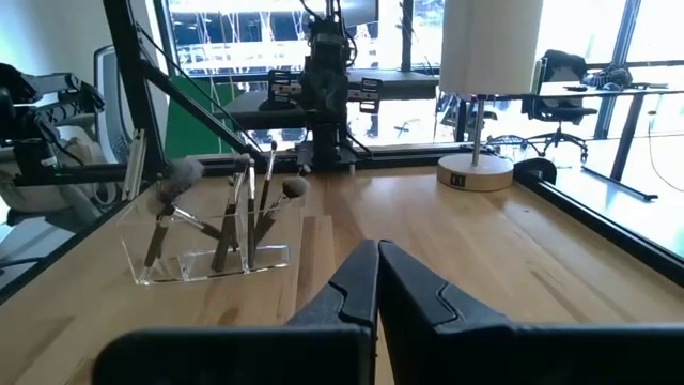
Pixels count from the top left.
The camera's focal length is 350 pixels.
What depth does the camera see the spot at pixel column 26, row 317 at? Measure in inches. 14 inches.
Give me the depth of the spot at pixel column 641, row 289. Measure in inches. 14 inches.
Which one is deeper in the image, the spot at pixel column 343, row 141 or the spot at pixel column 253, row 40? The spot at pixel column 253, row 40.
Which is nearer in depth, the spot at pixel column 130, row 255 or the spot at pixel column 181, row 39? The spot at pixel column 130, row 255.
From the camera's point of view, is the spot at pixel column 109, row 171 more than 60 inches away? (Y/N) N.
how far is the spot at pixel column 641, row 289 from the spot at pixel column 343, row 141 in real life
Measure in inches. 22 inches.
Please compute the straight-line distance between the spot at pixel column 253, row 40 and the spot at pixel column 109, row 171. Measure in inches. 108 inches.
